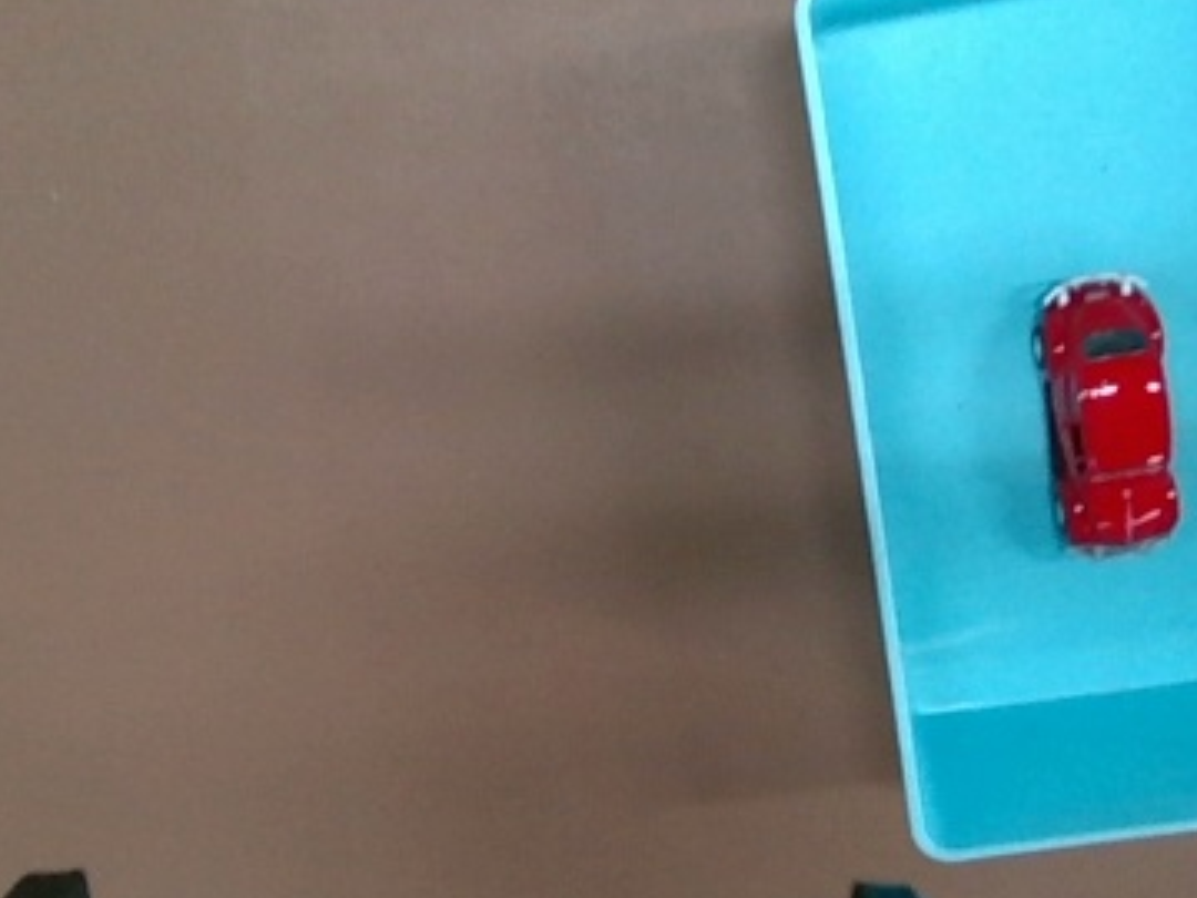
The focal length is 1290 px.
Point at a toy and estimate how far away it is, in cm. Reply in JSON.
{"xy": [1108, 420], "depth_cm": 49.4}
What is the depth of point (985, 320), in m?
0.528
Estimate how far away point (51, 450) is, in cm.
58.3
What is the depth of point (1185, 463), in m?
0.534
